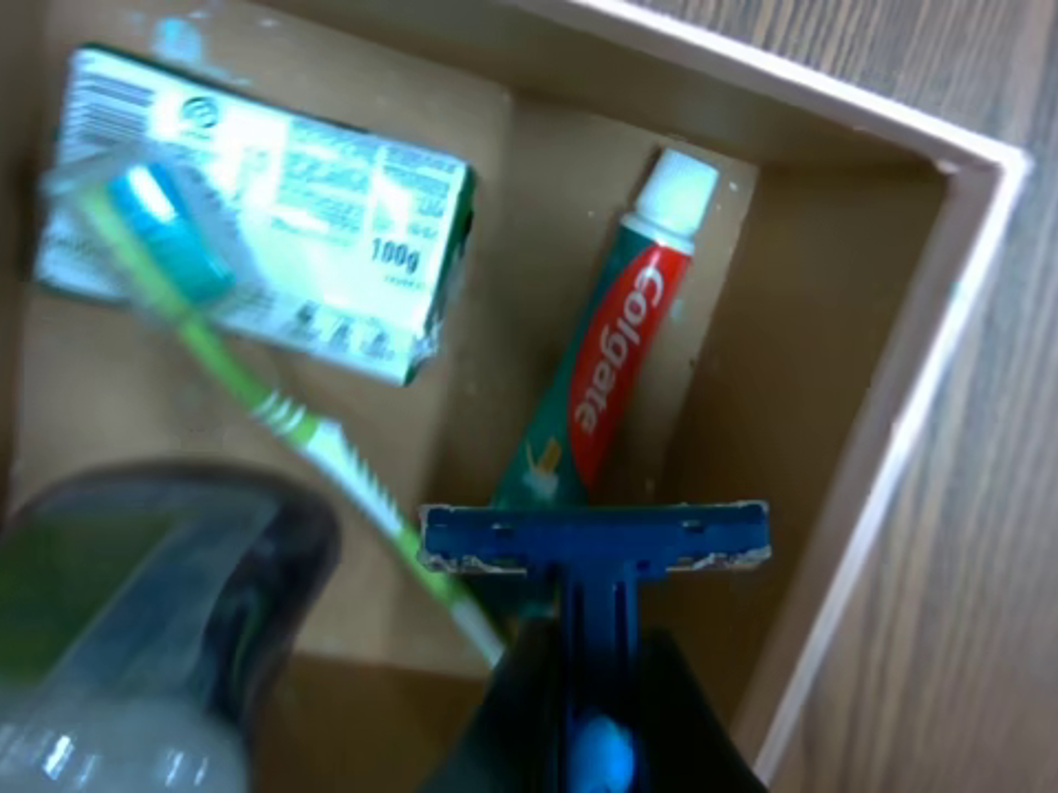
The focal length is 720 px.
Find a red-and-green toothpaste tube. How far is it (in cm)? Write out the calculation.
Pixel: (560, 454)
Opposite edges: (580, 325), (644, 354)
Size in the image = sqrt((644 - 580)^2 + (354 - 325)^2) = 70 px
Physical size: about 1.9 cm
Distance from the camera = focal length * physical size / size in the image = 720 * 1.9 / 70 = 19.5 cm
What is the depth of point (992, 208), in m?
0.110
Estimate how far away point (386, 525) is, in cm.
21.0
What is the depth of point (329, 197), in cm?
15.3
